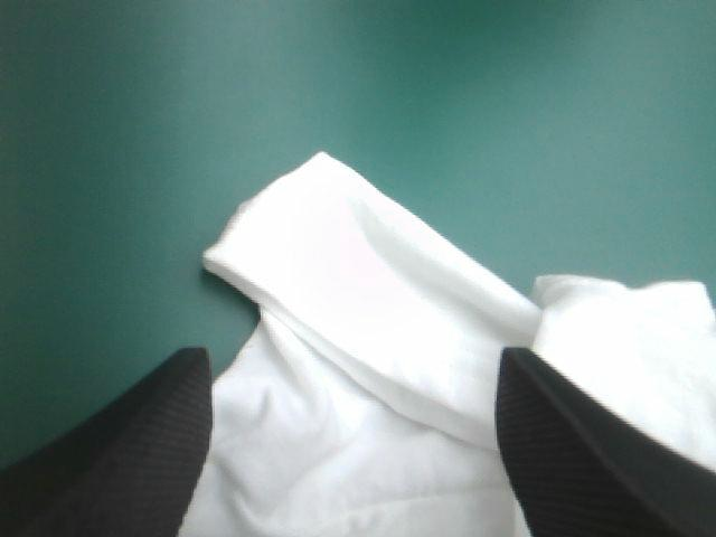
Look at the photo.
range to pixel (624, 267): 8.8 inches
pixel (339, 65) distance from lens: 8.8 inches
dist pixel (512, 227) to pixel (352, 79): 3.4 inches
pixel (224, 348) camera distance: 6.7 inches
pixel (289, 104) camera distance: 8.2 inches
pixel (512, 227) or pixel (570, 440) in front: Pixel (570, 440)
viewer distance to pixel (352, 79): 8.7 inches
